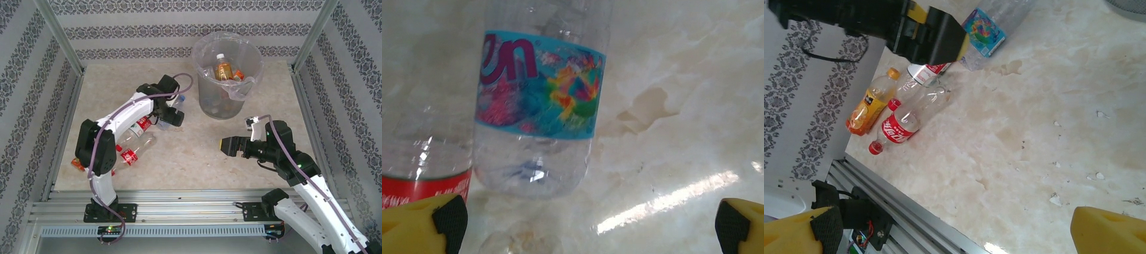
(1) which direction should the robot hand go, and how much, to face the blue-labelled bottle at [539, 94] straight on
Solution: 24 mm to the left, 27 mm up.
